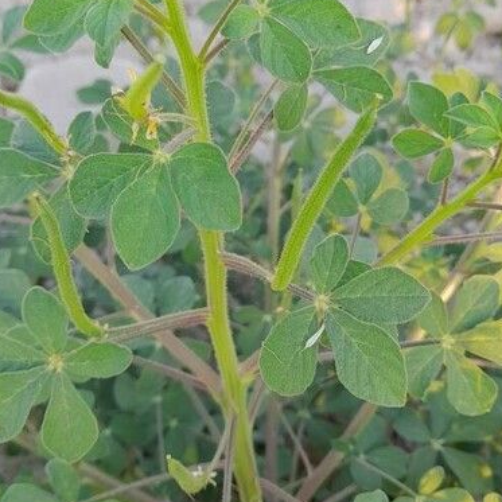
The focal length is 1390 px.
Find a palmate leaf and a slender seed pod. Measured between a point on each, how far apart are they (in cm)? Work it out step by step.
Palmate leaf: pixel (35, 381), depth: about 45.3 cm
Slender seed pod: pixel (319, 199), depth: about 41.6 cm
Offset across the image: about 10.8 cm
Depth offset = 45.3 - 41.6 = 3.7 cm
Total distance = sqrt(offset across the image^2 + depth offset^2) = sqrt(10.8^2 + 3.7^2) = 11.4 cm
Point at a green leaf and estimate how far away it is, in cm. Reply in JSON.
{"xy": [146, 218], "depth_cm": 40.3}
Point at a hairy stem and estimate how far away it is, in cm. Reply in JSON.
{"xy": [216, 276], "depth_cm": 45.4}
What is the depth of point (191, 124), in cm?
42.5
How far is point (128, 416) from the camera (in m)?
0.635
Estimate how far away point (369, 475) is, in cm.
57.8
